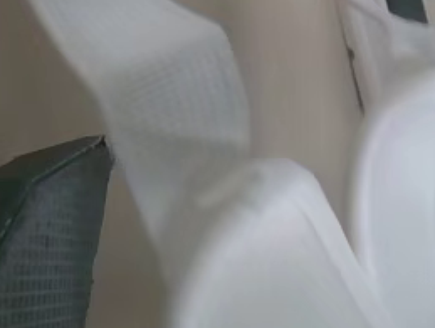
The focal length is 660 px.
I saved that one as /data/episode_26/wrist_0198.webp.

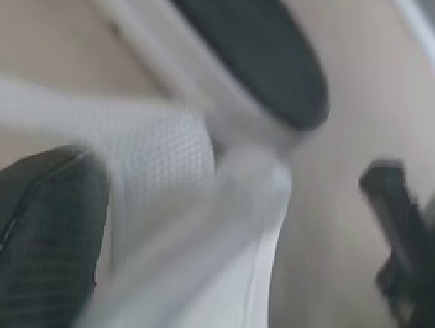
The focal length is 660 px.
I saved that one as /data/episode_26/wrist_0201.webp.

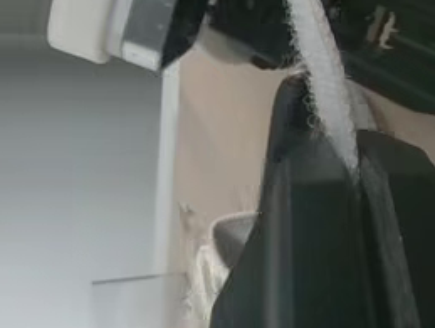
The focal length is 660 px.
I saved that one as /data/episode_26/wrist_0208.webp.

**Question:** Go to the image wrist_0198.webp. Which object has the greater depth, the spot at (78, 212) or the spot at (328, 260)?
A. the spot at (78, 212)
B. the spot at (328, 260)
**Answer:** B. the spot at (328, 260)

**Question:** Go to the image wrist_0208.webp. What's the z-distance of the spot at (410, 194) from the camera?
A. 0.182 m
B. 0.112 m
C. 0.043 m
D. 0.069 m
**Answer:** D. 0.069 m

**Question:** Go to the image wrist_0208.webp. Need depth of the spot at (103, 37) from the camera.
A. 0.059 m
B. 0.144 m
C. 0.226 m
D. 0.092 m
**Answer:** B. 0.144 m

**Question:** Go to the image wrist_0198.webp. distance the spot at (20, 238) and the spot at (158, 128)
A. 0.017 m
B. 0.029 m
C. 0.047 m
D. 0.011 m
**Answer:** C. 0.047 m

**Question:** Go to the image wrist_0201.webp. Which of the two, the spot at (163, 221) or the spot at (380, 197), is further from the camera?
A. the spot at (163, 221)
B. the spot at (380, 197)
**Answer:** B. the spot at (380, 197)

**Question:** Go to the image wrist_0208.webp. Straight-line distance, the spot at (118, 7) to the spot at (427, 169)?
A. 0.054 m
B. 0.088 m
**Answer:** B. 0.088 m

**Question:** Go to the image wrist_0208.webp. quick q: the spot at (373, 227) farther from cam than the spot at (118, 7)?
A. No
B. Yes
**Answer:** A. No

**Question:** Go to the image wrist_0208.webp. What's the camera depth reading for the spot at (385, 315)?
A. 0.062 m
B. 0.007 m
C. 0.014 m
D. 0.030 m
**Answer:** A. 0.062 m

